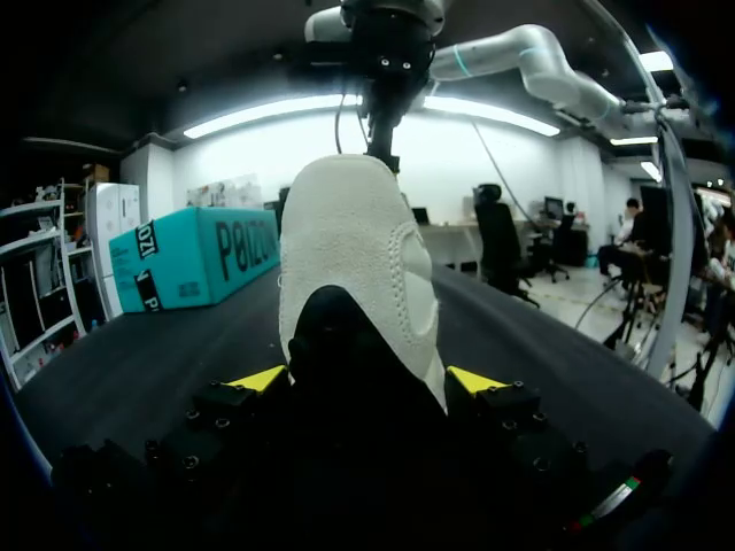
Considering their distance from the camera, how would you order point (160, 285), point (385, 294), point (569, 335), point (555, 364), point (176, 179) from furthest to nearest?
point (176, 179) → point (160, 285) → point (569, 335) → point (555, 364) → point (385, 294)

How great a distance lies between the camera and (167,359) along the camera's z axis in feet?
0.541

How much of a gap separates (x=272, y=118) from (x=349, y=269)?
12.161 feet

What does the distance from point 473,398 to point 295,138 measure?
3.500 m

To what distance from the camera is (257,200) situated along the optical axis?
8.754ft

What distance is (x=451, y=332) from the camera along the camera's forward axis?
0.192 metres

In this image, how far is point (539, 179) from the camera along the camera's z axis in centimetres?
323.8

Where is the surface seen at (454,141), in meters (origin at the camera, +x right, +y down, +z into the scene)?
(1.261, -2.053, 2.981)

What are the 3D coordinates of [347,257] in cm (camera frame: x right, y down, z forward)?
(-0.7, -0.8, 8.1)

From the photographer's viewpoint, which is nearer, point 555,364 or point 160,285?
point 555,364

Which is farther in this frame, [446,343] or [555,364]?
[446,343]

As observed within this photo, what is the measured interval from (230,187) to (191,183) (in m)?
0.797

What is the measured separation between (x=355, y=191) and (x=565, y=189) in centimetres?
535.3

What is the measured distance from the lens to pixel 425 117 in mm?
2871

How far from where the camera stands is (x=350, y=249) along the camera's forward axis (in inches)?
3.21

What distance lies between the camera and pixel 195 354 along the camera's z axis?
7.08 inches

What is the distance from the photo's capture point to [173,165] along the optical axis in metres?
2.627

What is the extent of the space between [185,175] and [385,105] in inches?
161.62

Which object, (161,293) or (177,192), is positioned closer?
(161,293)

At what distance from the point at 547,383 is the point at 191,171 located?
4.199 m

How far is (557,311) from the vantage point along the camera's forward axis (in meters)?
1.723

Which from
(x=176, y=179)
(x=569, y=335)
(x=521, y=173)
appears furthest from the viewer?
(x=521, y=173)

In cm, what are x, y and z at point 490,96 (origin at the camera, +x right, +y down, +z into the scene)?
(172.6, -259.8, 234.5)
